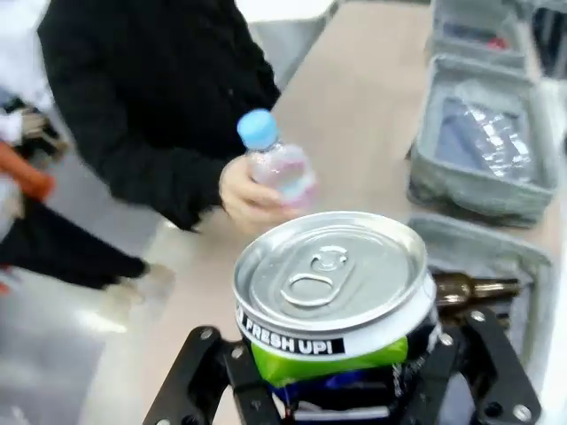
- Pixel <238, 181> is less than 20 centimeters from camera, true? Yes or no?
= No
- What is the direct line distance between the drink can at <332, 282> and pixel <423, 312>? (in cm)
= 3.1
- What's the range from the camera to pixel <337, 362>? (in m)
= 0.086
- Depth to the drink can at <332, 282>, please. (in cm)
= 10.0
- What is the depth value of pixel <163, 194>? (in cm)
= 43.8
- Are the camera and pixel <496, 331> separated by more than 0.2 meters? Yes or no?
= No
